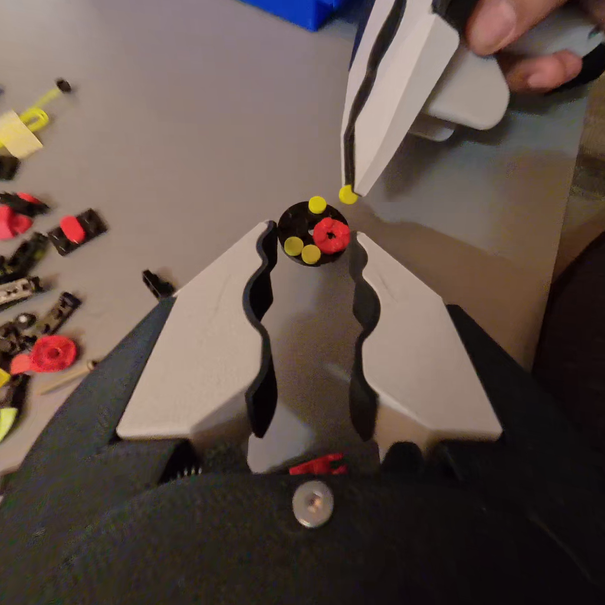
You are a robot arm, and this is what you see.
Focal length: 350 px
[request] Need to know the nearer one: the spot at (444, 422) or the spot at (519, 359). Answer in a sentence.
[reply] Looking at the spot at (444, 422) and the spot at (519, 359), the camera sits closer to the spot at (444, 422).
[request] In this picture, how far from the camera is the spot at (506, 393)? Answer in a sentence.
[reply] The z-distance from the camera to the spot at (506, 393) is 7.1 cm.
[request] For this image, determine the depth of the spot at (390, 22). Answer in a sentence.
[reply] The camera sees the spot at (390, 22) at a depth of 13.7 cm.
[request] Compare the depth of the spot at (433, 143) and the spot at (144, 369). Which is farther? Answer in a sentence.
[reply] Given the spot at (433, 143) and the spot at (144, 369), the farther one from the lens is the spot at (433, 143).
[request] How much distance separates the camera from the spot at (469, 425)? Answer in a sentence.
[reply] Measured from the camera, the spot at (469, 425) is 6.6 cm away.
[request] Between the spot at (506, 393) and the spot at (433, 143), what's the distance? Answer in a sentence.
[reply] The Euclidean distance from the spot at (506, 393) to the spot at (433, 143) measures 17.6 cm.
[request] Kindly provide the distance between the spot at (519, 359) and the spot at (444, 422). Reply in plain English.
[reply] Straight-line distance, the spot at (519, 359) to the spot at (444, 422): 12.6 cm.
